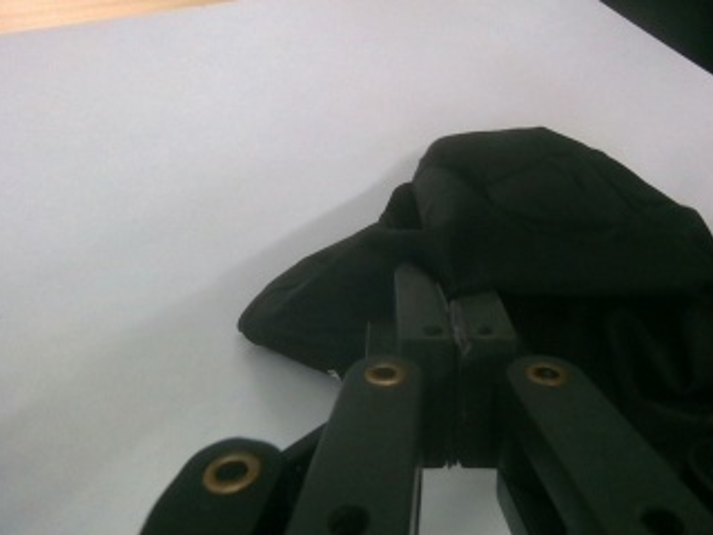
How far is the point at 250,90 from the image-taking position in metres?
0.301

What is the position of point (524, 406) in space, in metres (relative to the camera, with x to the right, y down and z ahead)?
(0.023, 0.019, 0.064)

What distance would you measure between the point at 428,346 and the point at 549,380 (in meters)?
0.021

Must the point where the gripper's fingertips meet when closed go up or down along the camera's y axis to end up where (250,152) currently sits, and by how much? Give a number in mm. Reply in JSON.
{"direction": "up", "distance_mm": 71}

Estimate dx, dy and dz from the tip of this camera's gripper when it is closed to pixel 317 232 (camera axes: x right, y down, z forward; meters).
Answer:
(-0.037, -0.025, 0.134)

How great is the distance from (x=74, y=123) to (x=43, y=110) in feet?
0.058

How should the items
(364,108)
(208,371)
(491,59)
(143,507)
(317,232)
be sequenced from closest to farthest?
(143,507)
(208,371)
(317,232)
(364,108)
(491,59)

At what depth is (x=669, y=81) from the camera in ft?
1.390

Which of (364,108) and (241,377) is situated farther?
(364,108)

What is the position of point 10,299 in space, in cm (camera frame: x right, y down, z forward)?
(-13.6, 1.3, 19.9)

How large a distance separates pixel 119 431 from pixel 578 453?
16.9cm

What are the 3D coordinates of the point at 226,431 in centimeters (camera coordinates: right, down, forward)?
(-4.8, 6.1, 18.3)

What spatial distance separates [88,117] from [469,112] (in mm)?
232

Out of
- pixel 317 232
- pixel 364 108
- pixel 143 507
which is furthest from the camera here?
pixel 364 108

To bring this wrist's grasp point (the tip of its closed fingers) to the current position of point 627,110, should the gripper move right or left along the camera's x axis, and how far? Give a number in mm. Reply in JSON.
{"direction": "right", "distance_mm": 204}

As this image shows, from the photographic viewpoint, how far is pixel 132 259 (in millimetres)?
218

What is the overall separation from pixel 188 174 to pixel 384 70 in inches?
6.54

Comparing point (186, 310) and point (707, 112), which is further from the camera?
point (707, 112)

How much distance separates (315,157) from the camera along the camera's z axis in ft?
0.910

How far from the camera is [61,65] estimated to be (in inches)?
11.10

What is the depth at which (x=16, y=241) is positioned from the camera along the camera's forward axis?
21.3 cm

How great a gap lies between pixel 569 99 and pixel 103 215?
0.335 m

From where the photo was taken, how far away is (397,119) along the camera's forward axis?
0.312 meters

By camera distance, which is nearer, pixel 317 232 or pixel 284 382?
pixel 284 382

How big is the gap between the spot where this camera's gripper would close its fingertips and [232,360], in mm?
114

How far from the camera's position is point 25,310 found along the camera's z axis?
7.75 inches

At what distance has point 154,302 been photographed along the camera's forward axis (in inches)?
8.20
